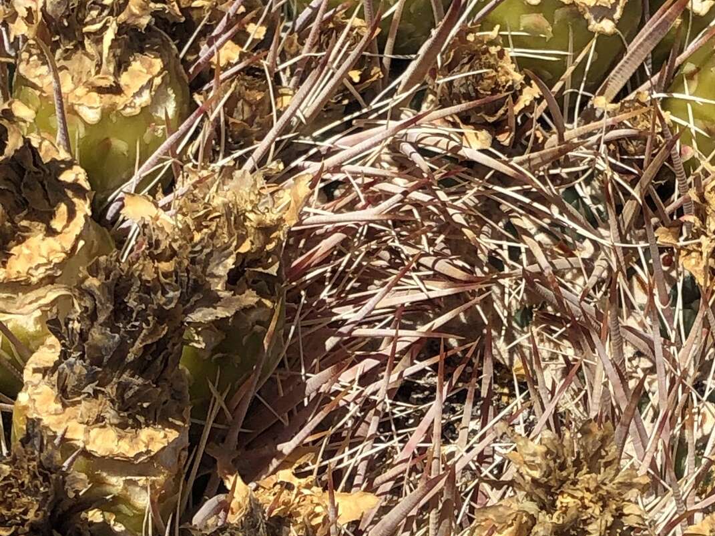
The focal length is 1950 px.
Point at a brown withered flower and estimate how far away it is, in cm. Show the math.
Location: (115, 382)
Edge pixels: (109, 256), (131, 510)
Span in the image = sqrt((131 - 109)^2 + (510 - 256)^2) = 255 px
Real span ≈ 4.5 cm
Depth = focal length * real span / span in the image = 1950 * 4.5 / 255 = 34.4 cm
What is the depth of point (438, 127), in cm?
39.1
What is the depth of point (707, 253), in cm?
38.9
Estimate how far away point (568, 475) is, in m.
0.345
